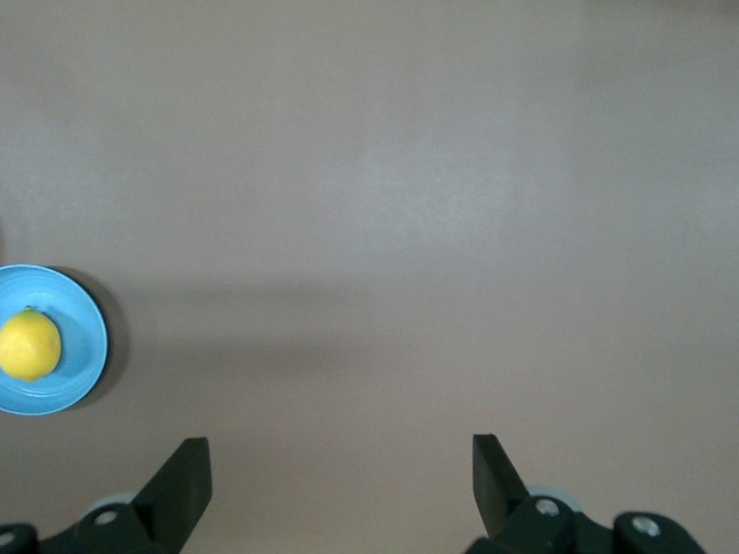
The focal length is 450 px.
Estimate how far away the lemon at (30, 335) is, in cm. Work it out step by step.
Physical span ~ 9.2 cm
Edges: (30, 307), (30, 381)
Span in the image = 381 - 307 = 74 px
Depth = focal length * physical span / span in the image = 450 * 9.2 / 74 = 55.9 cm
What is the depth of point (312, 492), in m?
0.625
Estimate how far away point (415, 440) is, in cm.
62.2
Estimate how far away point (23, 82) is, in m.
0.566
